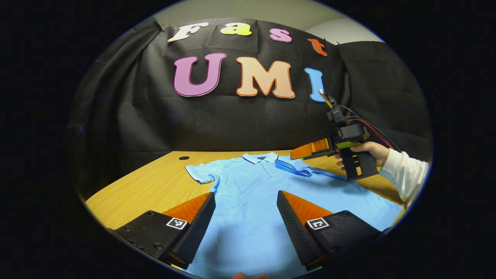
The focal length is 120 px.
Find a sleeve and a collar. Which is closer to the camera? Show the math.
Sleeve: pixel (204, 173), depth ~ 36.9 cm
Collar: pixel (271, 156), depth ~ 54.2 cm
Compare the depths: 36.9 < 54.2
Closer to the camera: sleeve
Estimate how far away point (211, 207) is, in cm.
12.2
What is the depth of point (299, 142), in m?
0.703
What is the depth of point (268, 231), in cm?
14.6
